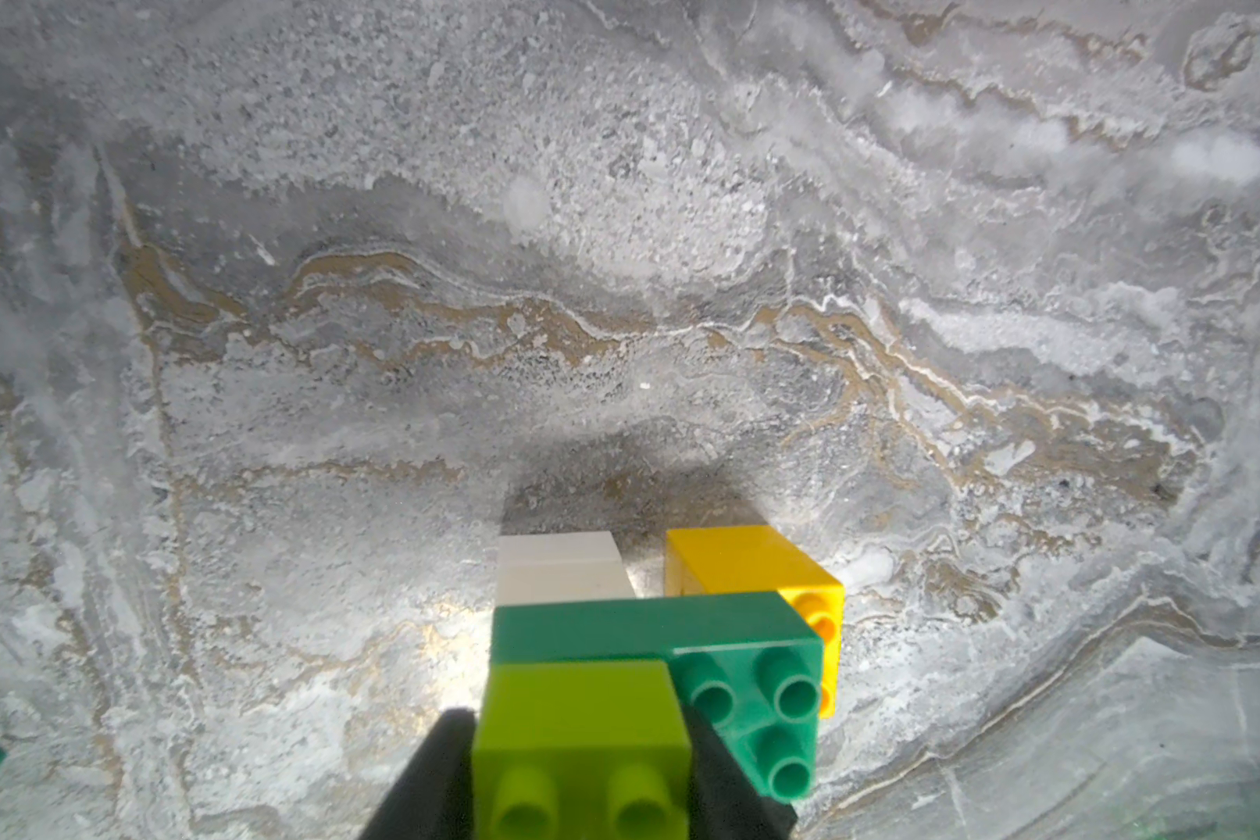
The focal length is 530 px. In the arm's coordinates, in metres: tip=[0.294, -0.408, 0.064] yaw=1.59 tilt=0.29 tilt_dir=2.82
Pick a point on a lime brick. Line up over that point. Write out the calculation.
Lime brick: at (582, 740)
Spot straight below the gripper: (575, 744)
Offset right in the picture: about -0.001 m
Offset up in the picture: about 0.019 m
Picture right, in the arm's axes = (cos(yaw), sin(yaw)) = (cos(1.59), sin(1.59)) = (-0.019, 1.000)
Picture up, in the arm's axes = (-sin(yaw), cos(yaw)) = (-1.000, -0.019)
Move = offset right * picture right + offset up * picture up = -0.001 * (-0.019, 1.000) + 0.019 * (-1.000, -0.019) = (-0.019, -0.001) m
Target = tip + move = (0.294, -0.408) + (-0.019, -0.001) = (0.275, -0.409) m
Distance to move = sqrt((-0.019)^2 + (-0.001)^2) = 0.019 m
Lined up before the move (within 0.02 m)? 0.019 < 0.02, so yes
